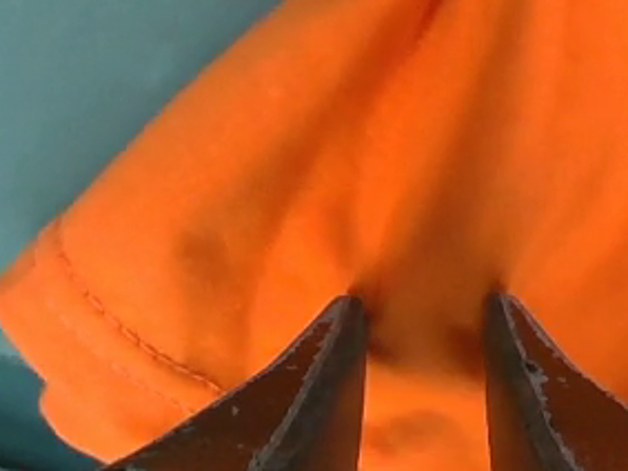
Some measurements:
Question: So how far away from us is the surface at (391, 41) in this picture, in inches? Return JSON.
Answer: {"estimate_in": 5.5}

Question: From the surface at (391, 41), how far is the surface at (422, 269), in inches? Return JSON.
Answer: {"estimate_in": 1.5}

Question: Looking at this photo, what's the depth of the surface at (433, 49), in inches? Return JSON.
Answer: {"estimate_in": 5.5}

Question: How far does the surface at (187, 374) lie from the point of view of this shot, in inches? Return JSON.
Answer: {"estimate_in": 6.3}

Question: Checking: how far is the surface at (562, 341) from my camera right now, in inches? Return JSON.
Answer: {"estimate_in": 6.1}

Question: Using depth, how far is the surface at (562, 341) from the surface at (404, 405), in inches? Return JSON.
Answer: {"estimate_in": 1.2}

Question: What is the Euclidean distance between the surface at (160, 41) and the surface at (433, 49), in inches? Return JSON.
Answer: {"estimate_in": 1.8}

